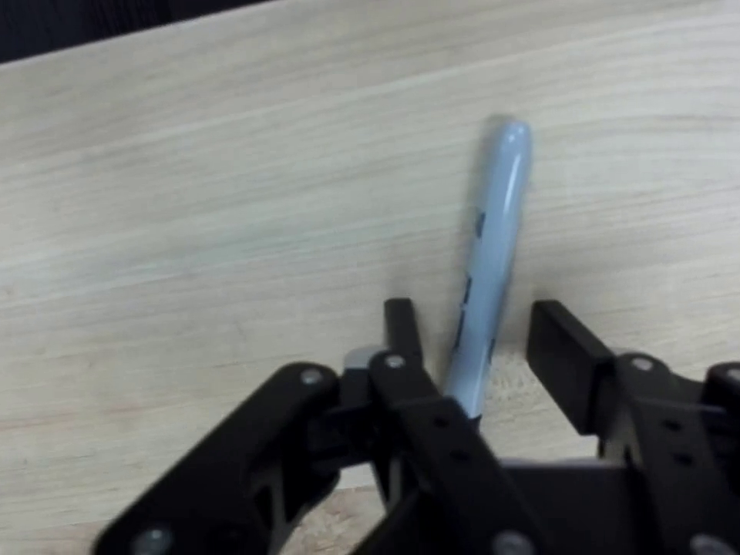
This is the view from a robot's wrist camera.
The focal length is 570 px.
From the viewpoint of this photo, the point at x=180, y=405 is 18.7 cm away.
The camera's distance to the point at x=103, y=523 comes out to 20.7 cm.
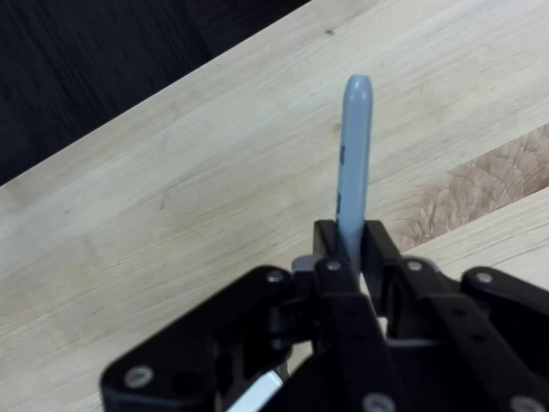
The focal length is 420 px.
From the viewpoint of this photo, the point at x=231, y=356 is 10.1 cm away.
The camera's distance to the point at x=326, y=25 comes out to 29.3 cm.
